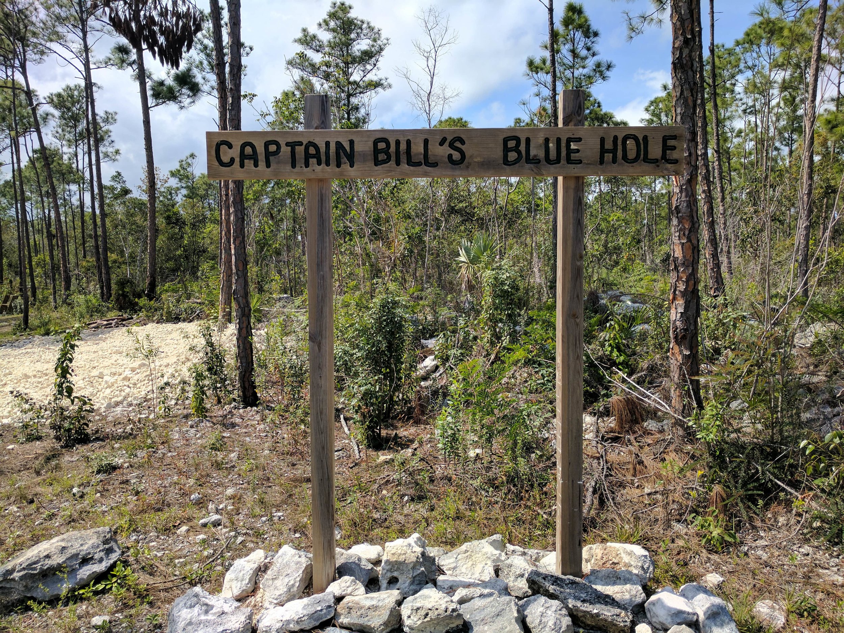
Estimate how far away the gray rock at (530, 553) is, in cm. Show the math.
Edge pixels: (505, 545), (551, 552)
Real size ≈ 28.8 cm
Apparent size = √((551 − 505)² + (552 − 545)²) = 47 px
Focal length ≈ 530 px
Depth = focal length × real size ÷ apparent size = 530 × 28.8 ÷ 47 = 324.8 cm
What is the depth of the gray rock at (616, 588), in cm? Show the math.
Edge pixels: (590, 569), (644, 602)
Real size ≈ 34.3 cm
Apparent size = √((644 − 590)² + (602 − 569)²) = 63 px
Depth = focal length × real size ÷ apparent size = 530 × 34.3 ÷ 63 = 288.6 cm
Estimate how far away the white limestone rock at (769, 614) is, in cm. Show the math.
Edge pixels: (753, 613), (784, 613)
Real size ≈ 17.0 cm
Apparent size = 784 − 753 = 31 px
Depth = focal length × real size ÷ apparent size = 530 × 17.0 ÷ 31 = 290.6 cm
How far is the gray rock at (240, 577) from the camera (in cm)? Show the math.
Edge pixels: (256, 549), (238, 599)
Real size ≈ 29.5 cm
Apparent size = √((256 − 238)² + (599 − 549)²) = 53 px
Depth = focal length × real size ÷ apparent size = 530 × 29.5 ÷ 53 = 295.0 cm
